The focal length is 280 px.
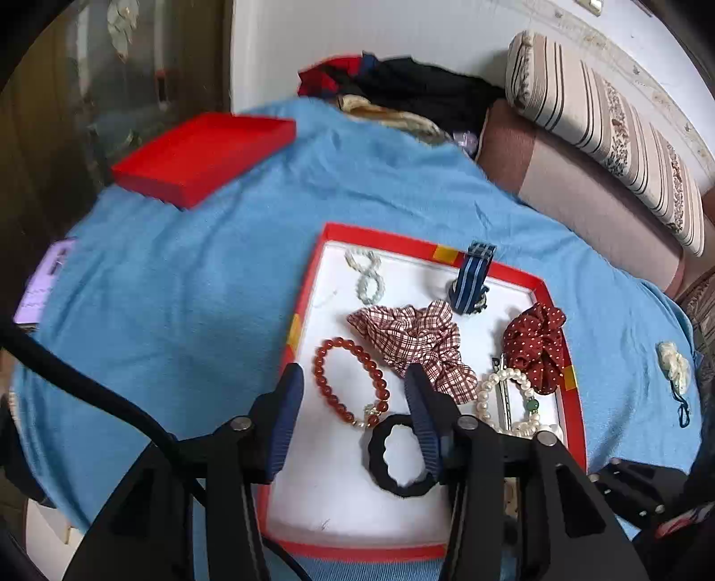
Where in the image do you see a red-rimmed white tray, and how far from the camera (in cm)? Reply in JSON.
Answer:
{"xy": [514, 295], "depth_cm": 27.7}

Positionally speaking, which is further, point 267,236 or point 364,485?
point 267,236

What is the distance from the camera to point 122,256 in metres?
0.21

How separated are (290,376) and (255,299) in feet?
0.44

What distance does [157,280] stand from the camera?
0.694 ft

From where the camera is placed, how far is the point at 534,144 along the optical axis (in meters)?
0.42

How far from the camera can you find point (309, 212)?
30.5 centimetres

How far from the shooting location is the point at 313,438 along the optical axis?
0.525 ft

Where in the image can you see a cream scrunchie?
[673,364]

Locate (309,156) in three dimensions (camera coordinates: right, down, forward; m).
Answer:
(-0.072, -0.224, 0.386)

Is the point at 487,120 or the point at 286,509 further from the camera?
the point at 487,120

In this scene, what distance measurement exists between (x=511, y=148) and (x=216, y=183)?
556 millimetres

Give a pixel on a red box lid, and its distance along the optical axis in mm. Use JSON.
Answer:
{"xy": [197, 157], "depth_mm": 347}

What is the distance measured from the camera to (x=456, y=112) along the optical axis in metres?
0.50

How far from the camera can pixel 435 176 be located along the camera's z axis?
0.41 meters

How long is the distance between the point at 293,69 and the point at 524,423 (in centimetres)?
106.5

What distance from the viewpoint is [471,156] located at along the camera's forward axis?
522 millimetres

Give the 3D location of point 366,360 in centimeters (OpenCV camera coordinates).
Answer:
(0.8, 4.5, 19.8)

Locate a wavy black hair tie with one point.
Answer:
[380,465]

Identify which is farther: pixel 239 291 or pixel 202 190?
pixel 202 190

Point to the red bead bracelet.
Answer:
(329, 389)

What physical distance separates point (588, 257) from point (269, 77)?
1.10 metres
